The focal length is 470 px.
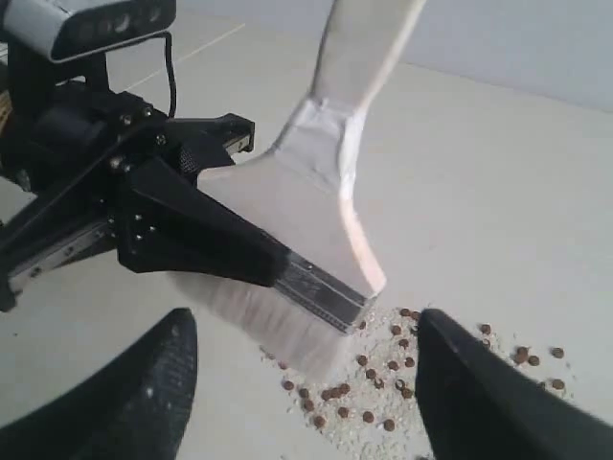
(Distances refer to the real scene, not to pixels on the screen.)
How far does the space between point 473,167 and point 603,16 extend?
19.8 cm

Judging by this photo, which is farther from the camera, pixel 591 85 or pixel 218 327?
pixel 591 85

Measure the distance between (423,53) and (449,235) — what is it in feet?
1.074

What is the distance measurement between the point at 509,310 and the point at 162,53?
0.779 meters

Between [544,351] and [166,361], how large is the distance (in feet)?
1.161

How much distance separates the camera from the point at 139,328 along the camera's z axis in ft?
1.460

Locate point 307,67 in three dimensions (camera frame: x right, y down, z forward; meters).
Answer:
(0.005, -0.232, 0.765)

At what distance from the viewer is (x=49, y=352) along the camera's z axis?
44.3cm

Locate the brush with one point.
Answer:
[316,220]

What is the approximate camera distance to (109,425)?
6.9 cm

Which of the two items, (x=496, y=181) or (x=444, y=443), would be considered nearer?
(x=444, y=443)

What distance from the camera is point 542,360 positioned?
361 mm

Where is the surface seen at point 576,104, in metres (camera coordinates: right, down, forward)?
(0.324, -0.127, 0.571)

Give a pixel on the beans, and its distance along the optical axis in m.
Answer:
(371, 374), 0.373 m

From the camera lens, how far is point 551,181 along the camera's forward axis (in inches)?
19.40

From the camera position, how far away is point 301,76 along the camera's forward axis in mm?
748

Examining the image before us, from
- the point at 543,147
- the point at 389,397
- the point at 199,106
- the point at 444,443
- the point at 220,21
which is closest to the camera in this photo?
the point at 444,443

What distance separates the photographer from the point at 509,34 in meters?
0.574

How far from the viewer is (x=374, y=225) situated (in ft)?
1.611
